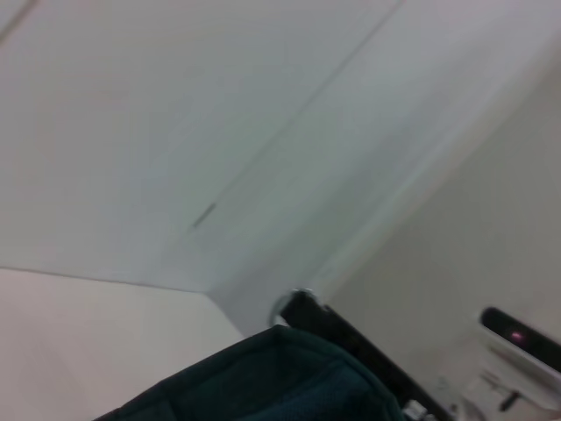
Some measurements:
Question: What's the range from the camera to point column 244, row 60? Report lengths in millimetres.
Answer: 517

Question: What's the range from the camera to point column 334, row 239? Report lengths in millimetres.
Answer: 1193

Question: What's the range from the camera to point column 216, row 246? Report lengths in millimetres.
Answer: 780

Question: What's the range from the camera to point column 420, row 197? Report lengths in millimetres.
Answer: 1524

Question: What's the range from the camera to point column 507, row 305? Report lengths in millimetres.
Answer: 1526

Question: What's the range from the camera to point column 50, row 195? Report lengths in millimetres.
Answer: 463

